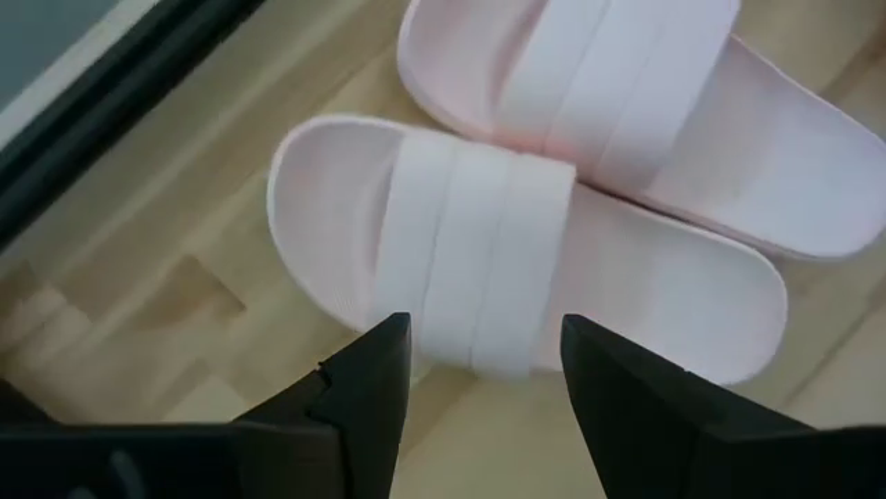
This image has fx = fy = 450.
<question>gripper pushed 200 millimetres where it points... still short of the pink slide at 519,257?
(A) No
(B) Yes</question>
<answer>(A) No</answer>
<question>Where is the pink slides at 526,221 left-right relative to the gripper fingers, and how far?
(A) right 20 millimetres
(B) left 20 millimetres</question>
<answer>(A) right 20 millimetres</answer>
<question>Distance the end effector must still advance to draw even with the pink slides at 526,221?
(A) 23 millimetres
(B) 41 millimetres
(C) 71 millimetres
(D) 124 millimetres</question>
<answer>(C) 71 millimetres</answer>
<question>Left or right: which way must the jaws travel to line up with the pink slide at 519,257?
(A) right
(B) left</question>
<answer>(A) right</answer>
